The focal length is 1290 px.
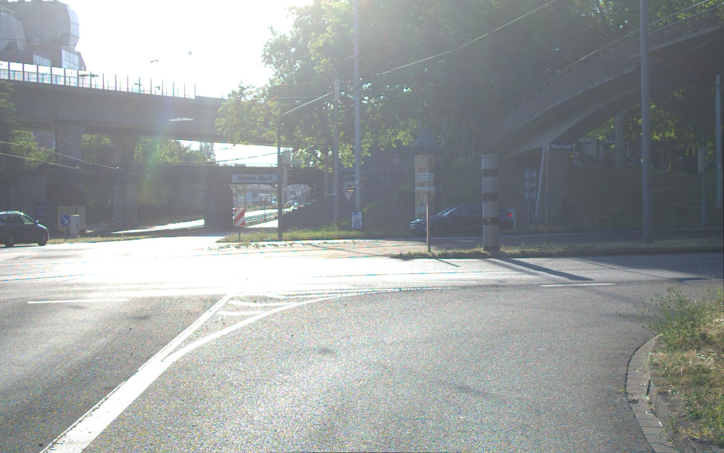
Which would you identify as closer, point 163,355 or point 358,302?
point 163,355

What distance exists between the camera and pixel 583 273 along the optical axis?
25.7 metres

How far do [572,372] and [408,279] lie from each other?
12.4 m

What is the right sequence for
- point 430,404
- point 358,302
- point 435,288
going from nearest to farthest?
point 430,404 → point 358,302 → point 435,288

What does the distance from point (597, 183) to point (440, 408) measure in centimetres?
6806

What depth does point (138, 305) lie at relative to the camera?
18475 millimetres

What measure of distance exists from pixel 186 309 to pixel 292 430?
31.1 feet

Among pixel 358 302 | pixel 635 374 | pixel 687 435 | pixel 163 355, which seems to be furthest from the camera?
pixel 358 302

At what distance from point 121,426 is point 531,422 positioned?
2.83 meters

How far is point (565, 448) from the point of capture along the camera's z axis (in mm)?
8131

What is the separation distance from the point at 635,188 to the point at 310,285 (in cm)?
5530

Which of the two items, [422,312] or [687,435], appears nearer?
[687,435]

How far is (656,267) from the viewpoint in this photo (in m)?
28.0

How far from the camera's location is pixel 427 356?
41.8 ft

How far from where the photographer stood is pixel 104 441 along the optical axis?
8.19 m

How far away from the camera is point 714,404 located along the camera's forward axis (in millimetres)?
8833

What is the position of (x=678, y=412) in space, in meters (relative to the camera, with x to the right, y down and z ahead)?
(2.15, 1.28, 8.72)

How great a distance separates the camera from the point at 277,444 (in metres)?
8.09

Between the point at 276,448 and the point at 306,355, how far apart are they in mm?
4846

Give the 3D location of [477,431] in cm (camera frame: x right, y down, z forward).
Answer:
(79, 140, 866)

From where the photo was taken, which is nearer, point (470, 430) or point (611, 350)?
point (470, 430)

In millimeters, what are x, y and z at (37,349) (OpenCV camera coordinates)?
(-3296, 1294, 13239)

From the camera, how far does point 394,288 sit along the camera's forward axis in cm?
2177
